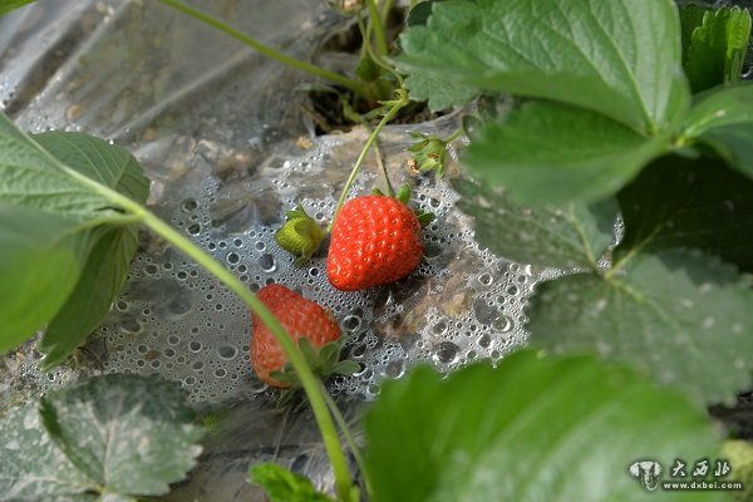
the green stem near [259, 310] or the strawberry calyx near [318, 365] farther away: The strawberry calyx
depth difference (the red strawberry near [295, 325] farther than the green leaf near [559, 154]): 9.4 cm
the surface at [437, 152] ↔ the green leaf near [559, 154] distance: 16.2 cm
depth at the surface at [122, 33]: 56.1 cm
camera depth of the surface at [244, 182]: 53.2 cm
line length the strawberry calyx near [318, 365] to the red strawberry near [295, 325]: 1.6 cm
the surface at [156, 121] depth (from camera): 56.1 cm
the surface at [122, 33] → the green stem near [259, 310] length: 25.1 cm
